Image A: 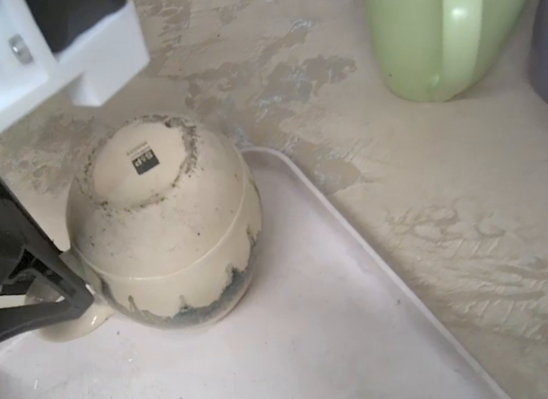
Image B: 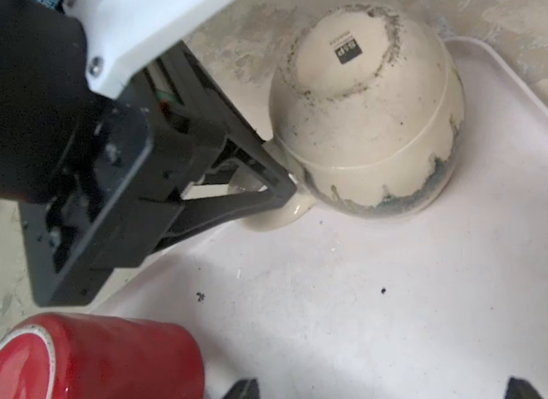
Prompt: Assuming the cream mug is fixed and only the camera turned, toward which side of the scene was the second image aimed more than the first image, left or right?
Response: left

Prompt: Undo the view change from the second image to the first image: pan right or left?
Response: left

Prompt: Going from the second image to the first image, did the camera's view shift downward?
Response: no

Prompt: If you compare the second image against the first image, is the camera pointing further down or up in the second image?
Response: down

